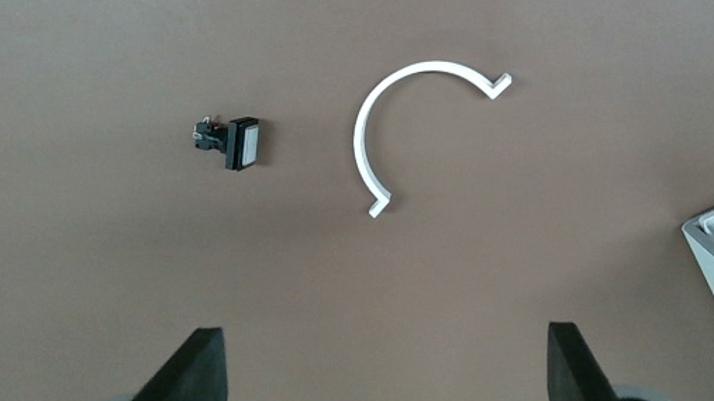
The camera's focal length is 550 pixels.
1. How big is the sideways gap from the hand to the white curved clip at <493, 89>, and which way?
right by 7.8 cm
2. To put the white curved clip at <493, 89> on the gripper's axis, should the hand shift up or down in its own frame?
up
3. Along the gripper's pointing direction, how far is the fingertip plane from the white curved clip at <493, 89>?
38.1 cm
